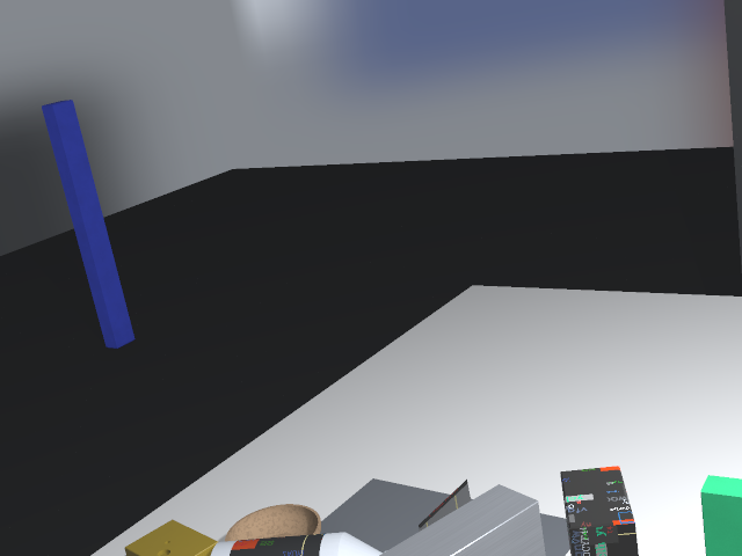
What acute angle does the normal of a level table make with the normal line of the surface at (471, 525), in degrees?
0°
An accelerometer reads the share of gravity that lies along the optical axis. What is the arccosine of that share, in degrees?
73°
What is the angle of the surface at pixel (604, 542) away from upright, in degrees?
0°
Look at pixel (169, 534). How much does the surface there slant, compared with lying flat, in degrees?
0°
